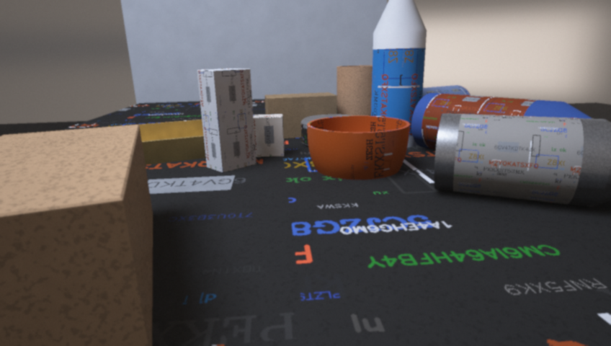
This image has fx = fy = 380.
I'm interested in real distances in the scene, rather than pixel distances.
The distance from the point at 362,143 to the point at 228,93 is 14.7 centimetres.
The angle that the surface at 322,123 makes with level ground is 89 deg.
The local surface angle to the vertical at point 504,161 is 6 deg.
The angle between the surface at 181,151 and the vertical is 0 deg.
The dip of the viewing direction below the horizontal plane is 17 deg.
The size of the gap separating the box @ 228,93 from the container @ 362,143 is 6.1 centimetres.
